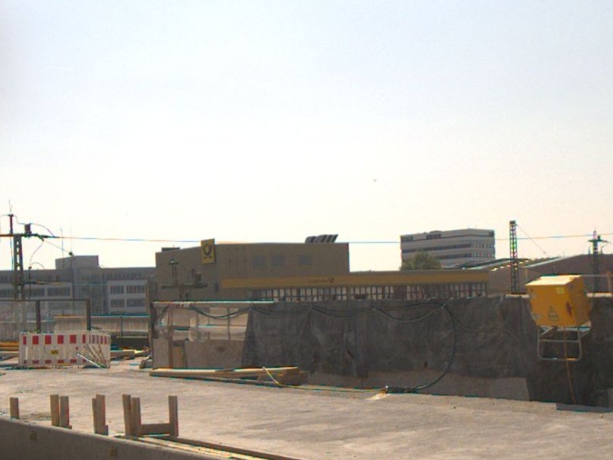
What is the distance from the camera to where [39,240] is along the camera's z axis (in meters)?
59.5

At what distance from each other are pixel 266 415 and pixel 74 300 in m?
28.5

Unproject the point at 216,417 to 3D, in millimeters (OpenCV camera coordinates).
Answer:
(-1239, 2494, 16697)

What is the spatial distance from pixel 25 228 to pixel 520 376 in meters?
44.4

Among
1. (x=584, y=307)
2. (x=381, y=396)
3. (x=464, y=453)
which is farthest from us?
(x=381, y=396)

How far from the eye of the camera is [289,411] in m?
17.1

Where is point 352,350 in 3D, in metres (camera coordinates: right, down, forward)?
(0.82, 2.07, 21.82)

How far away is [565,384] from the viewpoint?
59.4 ft

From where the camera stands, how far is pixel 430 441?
13.6 m

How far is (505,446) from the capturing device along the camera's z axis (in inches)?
517

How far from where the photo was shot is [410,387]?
19.1 m

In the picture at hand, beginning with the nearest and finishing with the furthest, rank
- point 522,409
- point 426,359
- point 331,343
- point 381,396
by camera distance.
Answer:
point 522,409 → point 381,396 → point 426,359 → point 331,343

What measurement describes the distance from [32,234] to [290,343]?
39.0m

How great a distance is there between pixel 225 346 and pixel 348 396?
6.60 m

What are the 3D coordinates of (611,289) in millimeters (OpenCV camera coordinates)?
(4198, 804, 17376)

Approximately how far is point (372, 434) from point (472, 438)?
124cm

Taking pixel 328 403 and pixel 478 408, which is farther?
pixel 328 403

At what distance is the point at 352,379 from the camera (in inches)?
862

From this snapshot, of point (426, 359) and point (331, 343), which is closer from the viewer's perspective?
point (426, 359)

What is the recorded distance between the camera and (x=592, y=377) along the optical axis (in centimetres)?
1766

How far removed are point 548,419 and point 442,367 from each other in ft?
16.8

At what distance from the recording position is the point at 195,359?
85.3 ft
